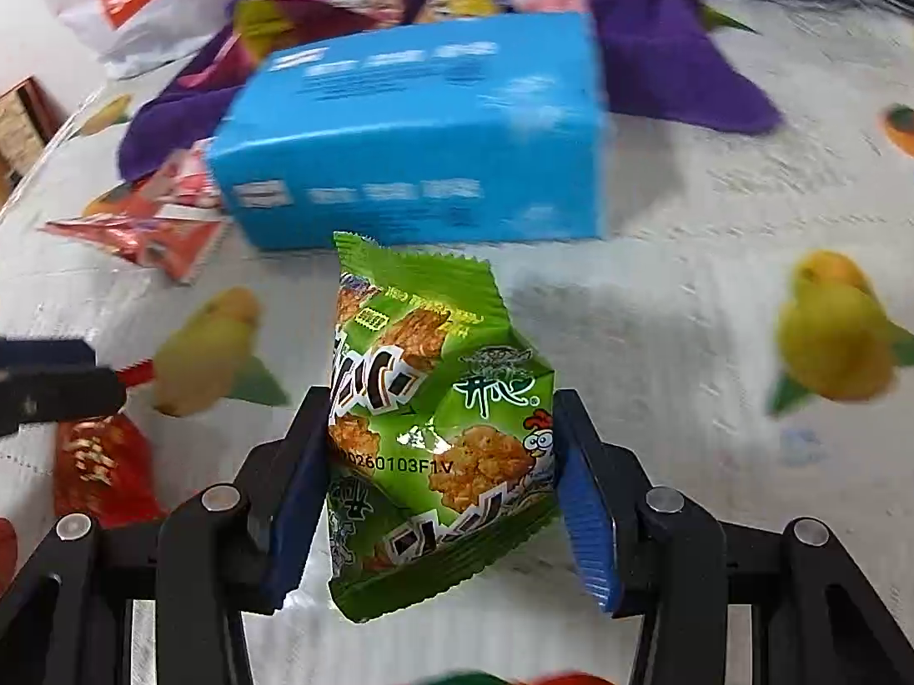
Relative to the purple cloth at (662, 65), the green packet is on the left in the image.
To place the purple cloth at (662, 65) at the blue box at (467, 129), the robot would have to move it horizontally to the left in the image.
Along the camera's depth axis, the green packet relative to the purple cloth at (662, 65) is closer.
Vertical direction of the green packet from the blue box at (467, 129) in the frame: down
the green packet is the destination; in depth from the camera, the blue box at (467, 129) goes closer
